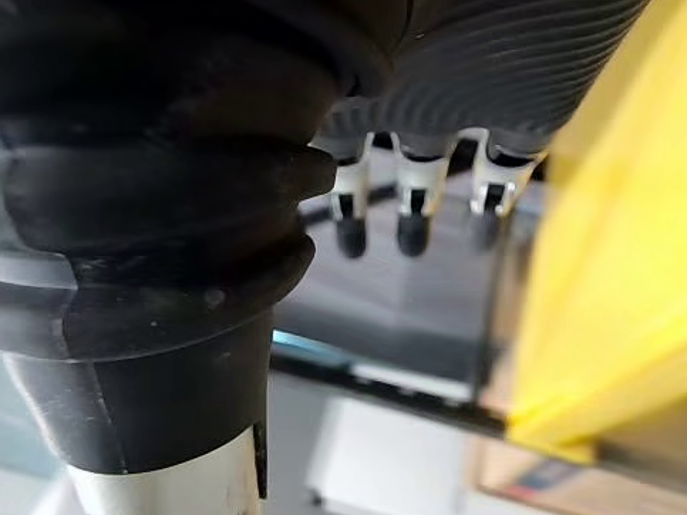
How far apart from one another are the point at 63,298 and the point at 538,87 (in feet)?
0.28

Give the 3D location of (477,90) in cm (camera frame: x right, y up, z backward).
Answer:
(2.6, 3.2, -8.5)

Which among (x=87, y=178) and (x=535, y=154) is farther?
(x=535, y=154)

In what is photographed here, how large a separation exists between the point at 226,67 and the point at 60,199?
0.02 m

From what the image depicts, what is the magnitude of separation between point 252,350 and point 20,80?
1.64 inches

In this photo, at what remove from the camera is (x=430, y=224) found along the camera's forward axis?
18.8 centimetres

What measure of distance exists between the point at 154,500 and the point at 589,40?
0.324ft

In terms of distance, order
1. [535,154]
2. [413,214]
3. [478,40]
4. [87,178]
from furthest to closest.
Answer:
[413,214]
[535,154]
[478,40]
[87,178]

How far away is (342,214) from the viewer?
174 millimetres

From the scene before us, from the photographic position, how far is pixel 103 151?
1.88 inches

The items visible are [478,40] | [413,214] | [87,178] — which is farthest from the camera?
[413,214]

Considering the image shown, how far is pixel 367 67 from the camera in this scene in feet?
0.21

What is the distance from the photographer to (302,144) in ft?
0.21

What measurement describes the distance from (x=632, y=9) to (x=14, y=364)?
3.94 inches

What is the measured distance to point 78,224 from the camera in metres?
0.05

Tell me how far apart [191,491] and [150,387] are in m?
0.02

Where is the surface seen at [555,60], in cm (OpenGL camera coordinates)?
(3.6, 3.3, -7.6)

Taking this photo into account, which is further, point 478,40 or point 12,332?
point 478,40

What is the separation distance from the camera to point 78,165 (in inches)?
1.86

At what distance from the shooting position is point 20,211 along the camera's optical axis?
0.156 ft

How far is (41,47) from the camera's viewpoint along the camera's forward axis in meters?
0.04

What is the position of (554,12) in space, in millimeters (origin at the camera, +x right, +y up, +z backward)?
(31, 36, -66)

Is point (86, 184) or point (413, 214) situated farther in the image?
point (413, 214)
